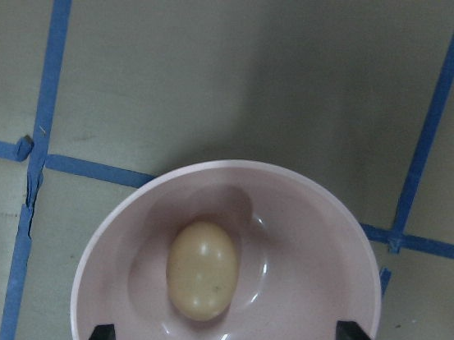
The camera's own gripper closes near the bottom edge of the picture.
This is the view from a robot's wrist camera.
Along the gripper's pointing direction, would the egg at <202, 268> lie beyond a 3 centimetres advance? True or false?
true
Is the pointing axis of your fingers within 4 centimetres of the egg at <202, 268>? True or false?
true
